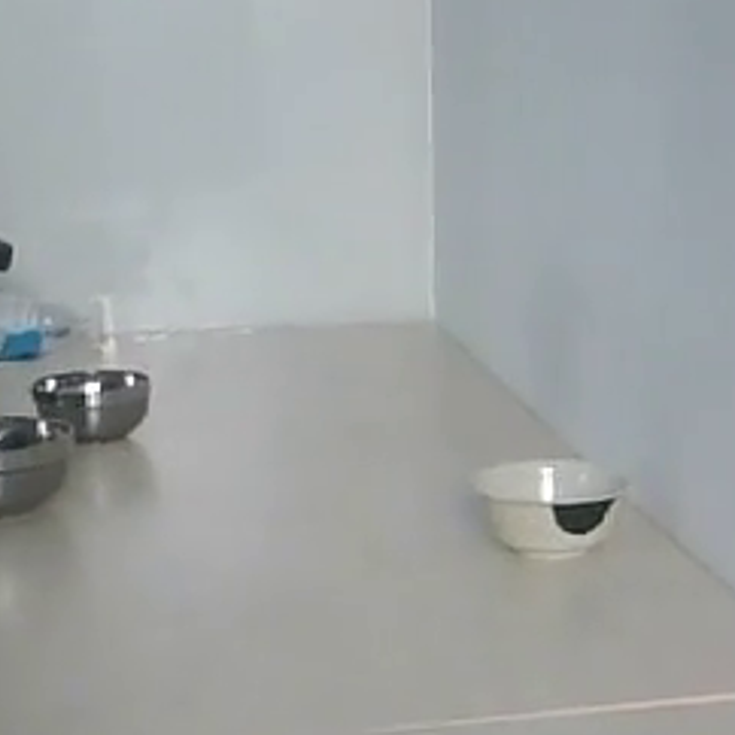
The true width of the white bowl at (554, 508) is 3.8 in.
